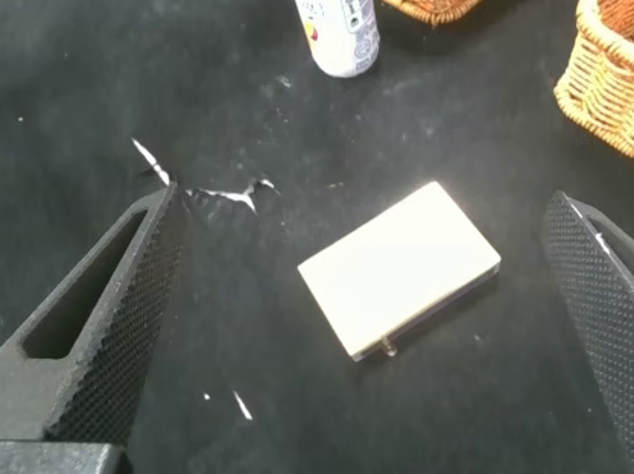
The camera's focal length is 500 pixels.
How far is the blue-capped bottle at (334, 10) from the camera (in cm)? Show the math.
Actual size ≈ 4.7 cm
Edge pixels: (302, 17), (372, 4)
Apparent size = √((372 − 302)² + (17 − 4)²) = 71 px
Distance = focal length × actual size ÷ apparent size = 500 × 4.7 ÷ 71 = 33.1 cm
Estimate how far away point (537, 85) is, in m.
0.326
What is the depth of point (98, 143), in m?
0.395
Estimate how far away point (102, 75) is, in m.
0.430
